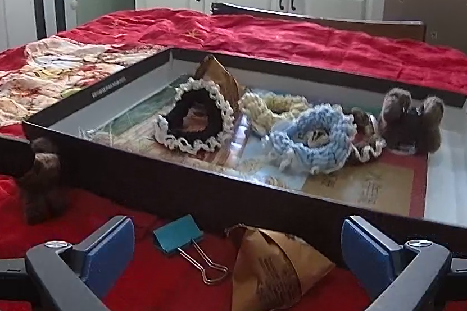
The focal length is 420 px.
> Quick check: width of the blue crochet scrunchie @ (286, 143) in cm? Tell me briefly.
5.9 centimeters or so.
> What's the 3D distance the beaded scrunchie @ (199, 92) to the brown paper packet @ (277, 267) in cm? Tell me briefly.
Estimated: 19.4 centimeters.
> Depth to the beaded scrunchie @ (199, 92), please. (in cm) Tell me briefly.
Roughly 34.3 centimeters from the viewpoint.
> Pick the farther one: the blue crochet scrunchie @ (286, 143) or the brown paper packet @ (277, 267). Tell me briefly.
The blue crochet scrunchie is deeper.
